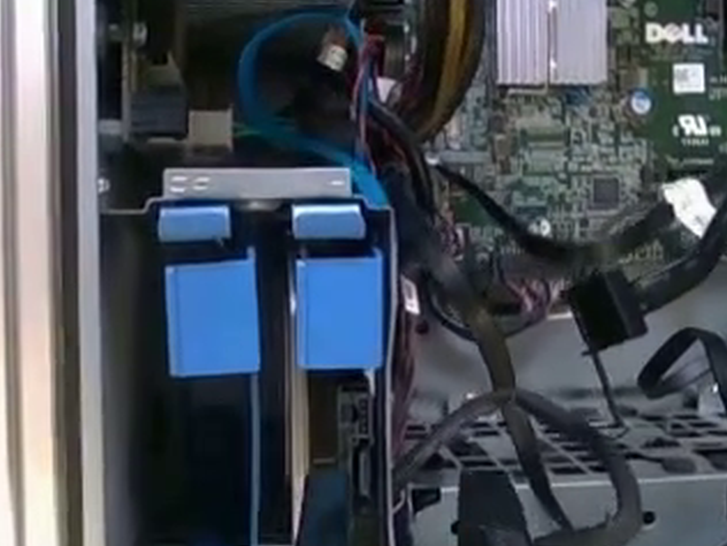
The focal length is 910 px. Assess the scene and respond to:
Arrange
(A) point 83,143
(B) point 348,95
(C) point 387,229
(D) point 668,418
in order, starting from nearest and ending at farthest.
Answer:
(A) point 83,143 → (C) point 387,229 → (B) point 348,95 → (D) point 668,418

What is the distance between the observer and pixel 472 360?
372mm

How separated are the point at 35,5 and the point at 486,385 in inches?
9.30

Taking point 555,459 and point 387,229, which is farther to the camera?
point 555,459

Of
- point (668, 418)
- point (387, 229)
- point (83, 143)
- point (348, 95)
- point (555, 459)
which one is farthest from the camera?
point (668, 418)

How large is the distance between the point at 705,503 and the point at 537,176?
0.13 meters

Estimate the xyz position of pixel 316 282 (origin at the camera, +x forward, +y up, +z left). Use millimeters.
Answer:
(214, -2, 11)

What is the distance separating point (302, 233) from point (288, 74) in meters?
0.09

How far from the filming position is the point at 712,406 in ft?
1.26

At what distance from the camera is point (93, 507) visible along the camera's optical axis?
0.655 ft

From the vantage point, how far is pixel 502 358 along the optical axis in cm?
25.8

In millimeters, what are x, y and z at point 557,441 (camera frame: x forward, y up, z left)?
(332, -60, -69)

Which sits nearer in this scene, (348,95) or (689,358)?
(348,95)

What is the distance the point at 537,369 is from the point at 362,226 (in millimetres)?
186

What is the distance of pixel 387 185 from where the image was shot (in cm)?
27.3

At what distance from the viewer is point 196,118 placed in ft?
0.85

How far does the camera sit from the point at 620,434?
1.130 ft

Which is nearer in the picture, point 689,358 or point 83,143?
point 83,143

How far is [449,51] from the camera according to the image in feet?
0.90

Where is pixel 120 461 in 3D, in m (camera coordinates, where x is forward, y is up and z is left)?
(0.258, -0.053, 0.069)

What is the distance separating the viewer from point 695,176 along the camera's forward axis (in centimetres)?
36.7

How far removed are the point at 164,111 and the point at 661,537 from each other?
0.20 m
